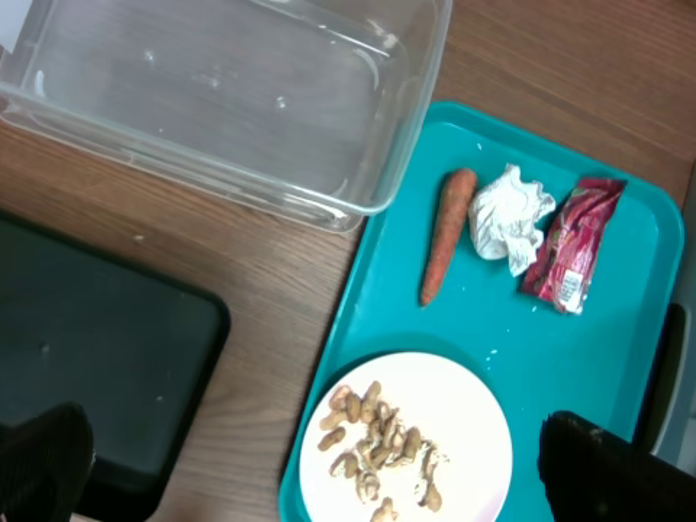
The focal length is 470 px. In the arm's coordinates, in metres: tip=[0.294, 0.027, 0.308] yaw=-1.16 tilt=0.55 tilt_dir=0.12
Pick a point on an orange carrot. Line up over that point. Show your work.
Orange carrot: at (463, 180)
Spot straight below the gripper: (253, 325)
Offset right in the picture ≈ 0.177 m
Offset up in the picture ≈ 0.127 m
Picture right, in the arm's axes = (cos(yaw), sin(yaw)) = (cos(-1.16), sin(-1.16)) = (0.399, -0.917)
Picture up, in the arm's axes = (-sin(yaw), cos(yaw)) = (0.917, 0.399)
Move = offset right × picture right + offset up × picture up = 0.177 × (0.399, -0.917) + 0.127 × (0.917, 0.399) = (0.187, -0.112) m
Goal = tip + move = (0.294, 0.027) + (0.187, -0.112) = (0.481, -0.085) m
Length of the move = √(0.187² + (-0.112)²) = 0.218 m
Already lined up (within 0.02 m)? 0.218 ≥ 0.02, so no
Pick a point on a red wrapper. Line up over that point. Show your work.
Red wrapper: at (558, 276)
Spot straight below the gripper: (253, 325)
Offset right in the picture ≈ 0.272 m
Offset up in the picture ≈ 0.045 m
Picture right, in the arm's axes = (cos(yaw), sin(yaw)) = (cos(-1.16), sin(-1.16)) = (0.399, -0.917)
Picture up, in the arm's axes = (-sin(yaw), cos(yaw)) = (0.917, 0.399)
Move = offset right × picture right + offset up × picture up = 0.272 × (0.399, -0.917) + 0.045 × (0.917, 0.399) = (0.150, -0.231) m
Goal = tip + move = (0.294, 0.027) + (0.150, -0.231) = (0.444, -0.204) m
Length of the move = √(0.150² + (-0.231)²) = 0.275 m
Already lined up (within 0.02 m)? 0.275 ≥ 0.02, so no
